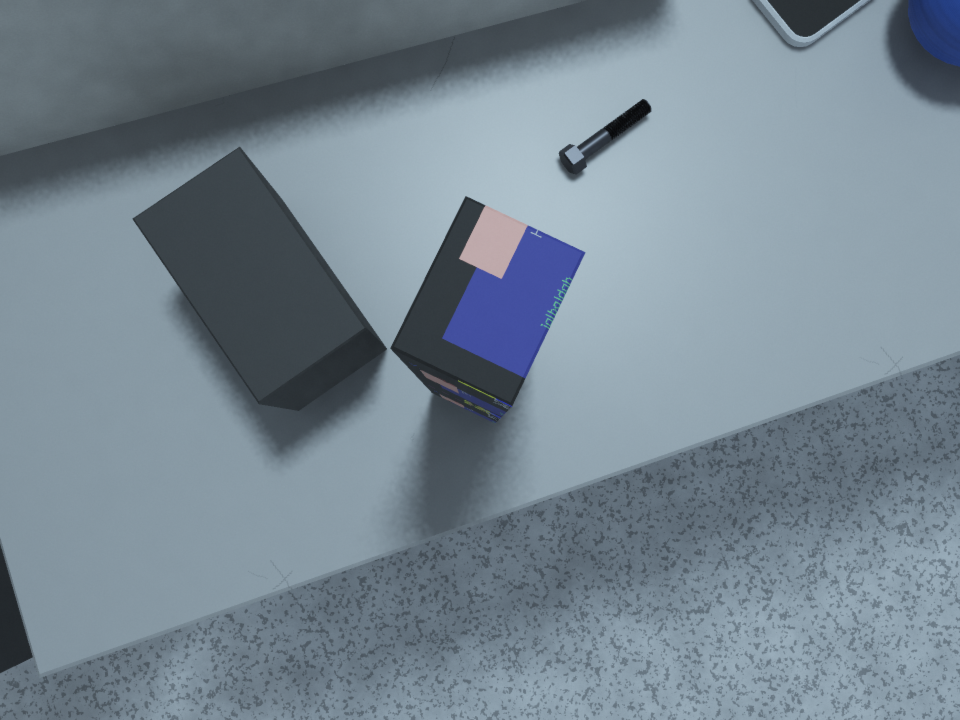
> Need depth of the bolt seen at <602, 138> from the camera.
41.1 centimetres.
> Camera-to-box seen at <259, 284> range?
33.6 centimetres.
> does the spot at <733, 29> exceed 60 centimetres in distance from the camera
No.
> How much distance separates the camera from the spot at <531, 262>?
21.3 centimetres.
